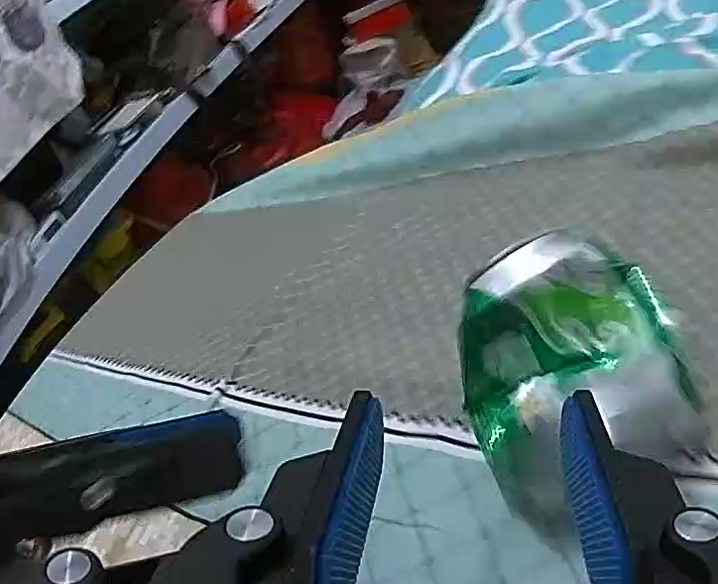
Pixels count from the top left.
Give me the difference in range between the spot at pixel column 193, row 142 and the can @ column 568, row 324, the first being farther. 123.6cm
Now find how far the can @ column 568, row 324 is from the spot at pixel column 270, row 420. 20.6cm
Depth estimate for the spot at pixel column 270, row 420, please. 36.3cm
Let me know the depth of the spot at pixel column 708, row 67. 35.8cm
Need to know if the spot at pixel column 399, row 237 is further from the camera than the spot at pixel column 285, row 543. yes
